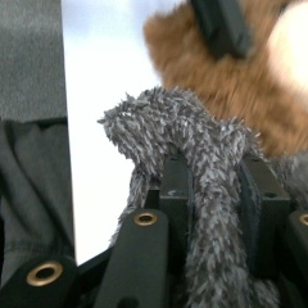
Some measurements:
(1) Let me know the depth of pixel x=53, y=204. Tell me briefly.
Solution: Roughly 300 millimeters.
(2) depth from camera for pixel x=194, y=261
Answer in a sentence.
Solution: Its depth is about 69 millimeters.
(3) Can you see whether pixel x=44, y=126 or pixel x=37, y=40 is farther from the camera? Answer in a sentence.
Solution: I'd go with pixel x=37, y=40.
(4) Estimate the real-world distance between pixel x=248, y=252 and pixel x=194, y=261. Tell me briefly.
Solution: 16 millimeters
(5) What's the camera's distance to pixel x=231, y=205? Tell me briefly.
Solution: Estimated at 79 millimeters.
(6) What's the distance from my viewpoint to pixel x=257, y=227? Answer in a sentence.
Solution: Pixel x=257, y=227 sits about 68 millimeters away.
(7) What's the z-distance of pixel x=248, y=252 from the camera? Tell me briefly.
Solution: About 73 millimeters from the camera.
